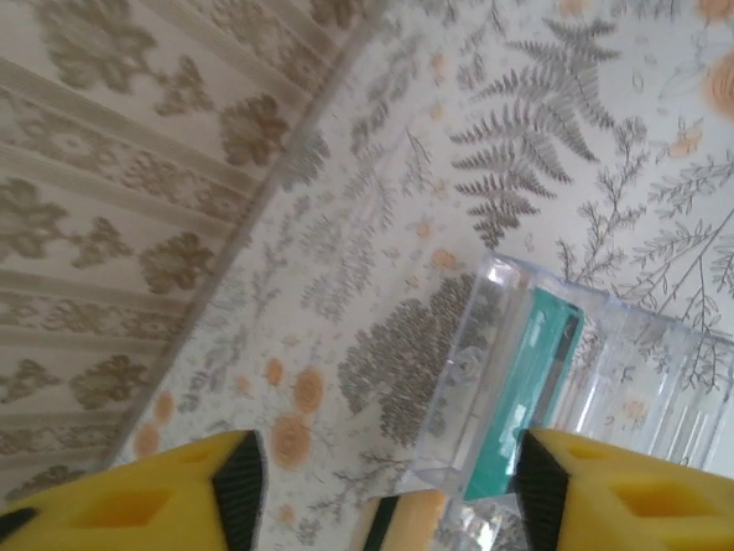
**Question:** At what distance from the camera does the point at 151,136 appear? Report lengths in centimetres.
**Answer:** 37.4 centimetres.

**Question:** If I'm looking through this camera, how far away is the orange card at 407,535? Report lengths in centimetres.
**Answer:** 20.7 centimetres.

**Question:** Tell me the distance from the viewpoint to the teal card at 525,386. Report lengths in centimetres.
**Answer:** 20.4 centimetres.

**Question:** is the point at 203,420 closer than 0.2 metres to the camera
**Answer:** No.

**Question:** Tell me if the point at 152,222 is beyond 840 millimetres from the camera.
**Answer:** No.

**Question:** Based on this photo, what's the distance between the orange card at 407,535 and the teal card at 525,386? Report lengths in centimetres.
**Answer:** 8.2 centimetres.

